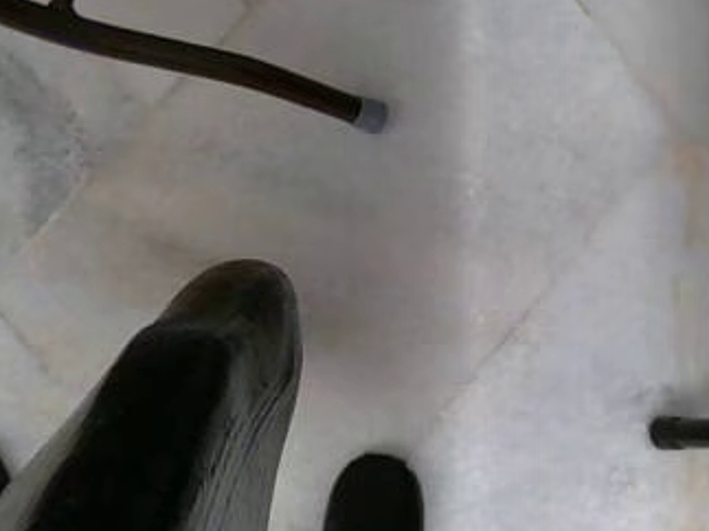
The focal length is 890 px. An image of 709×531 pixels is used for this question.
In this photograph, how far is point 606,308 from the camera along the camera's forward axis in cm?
64.8

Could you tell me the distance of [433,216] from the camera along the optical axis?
0.67 metres

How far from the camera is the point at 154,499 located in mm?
63

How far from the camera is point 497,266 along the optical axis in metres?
0.66

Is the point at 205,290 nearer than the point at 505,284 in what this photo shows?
Yes

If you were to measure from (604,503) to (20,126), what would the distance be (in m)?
0.52

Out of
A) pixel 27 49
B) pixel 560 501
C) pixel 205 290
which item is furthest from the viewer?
pixel 27 49

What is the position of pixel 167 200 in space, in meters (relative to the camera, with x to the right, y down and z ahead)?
(-0.140, -0.050, 0.687)

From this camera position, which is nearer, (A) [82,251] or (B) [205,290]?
(B) [205,290]

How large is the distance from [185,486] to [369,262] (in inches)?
23.75

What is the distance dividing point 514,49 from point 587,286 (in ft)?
0.64

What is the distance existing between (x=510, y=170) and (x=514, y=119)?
0.04 metres

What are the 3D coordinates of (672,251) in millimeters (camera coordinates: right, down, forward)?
(240, -11, 650)

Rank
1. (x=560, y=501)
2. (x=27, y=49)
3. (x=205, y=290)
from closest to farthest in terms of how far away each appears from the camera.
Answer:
(x=205, y=290) < (x=560, y=501) < (x=27, y=49)

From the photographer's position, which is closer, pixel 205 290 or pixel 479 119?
pixel 205 290

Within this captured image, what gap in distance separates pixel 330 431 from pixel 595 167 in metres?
0.28

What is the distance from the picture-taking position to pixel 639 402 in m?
0.64

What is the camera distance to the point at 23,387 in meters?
0.68

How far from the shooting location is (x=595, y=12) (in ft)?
2.23

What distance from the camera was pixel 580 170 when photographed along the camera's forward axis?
0.66m

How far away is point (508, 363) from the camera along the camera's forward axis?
649 mm

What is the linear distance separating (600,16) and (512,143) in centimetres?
12.7

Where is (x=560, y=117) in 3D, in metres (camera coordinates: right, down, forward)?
(0.160, -0.115, 0.671)
